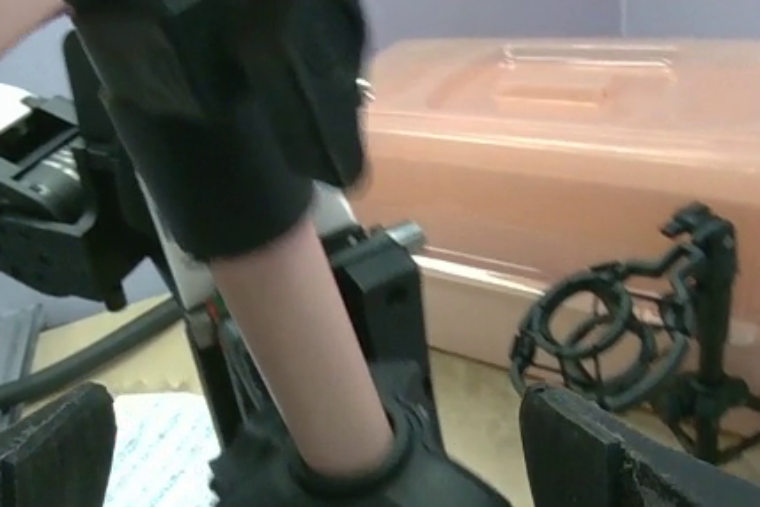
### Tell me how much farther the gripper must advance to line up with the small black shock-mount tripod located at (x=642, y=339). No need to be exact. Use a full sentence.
In the gripper's forward direction, the gap from the tips to the small black shock-mount tripod located at (x=642, y=339) measures 16 cm.

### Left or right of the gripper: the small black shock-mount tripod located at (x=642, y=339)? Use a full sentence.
To reach the small black shock-mount tripod located at (x=642, y=339), the hand has to go right.

